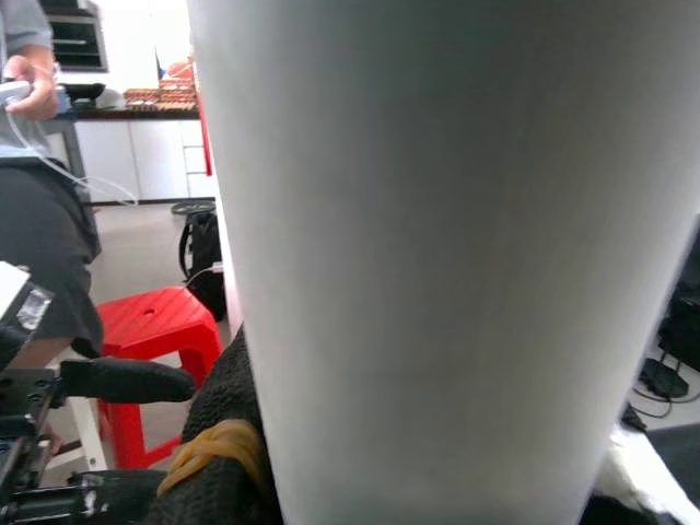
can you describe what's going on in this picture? a big, smooth grey surface blocks most of the view. to the left of it, a person in a grey top and dark shorts stands holding something white with a cable, near a bit of red plastic furniture. behind them are white cabinets with a dark countertop, and some black gripper hardware pokes in at the lower left.
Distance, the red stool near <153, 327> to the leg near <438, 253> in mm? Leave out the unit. 1021
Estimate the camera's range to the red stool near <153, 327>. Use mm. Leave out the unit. 964
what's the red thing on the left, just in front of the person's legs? a red plastic stool
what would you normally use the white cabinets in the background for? they're for storing things like dishes, food or other supplies.
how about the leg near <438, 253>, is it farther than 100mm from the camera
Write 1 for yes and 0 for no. 0
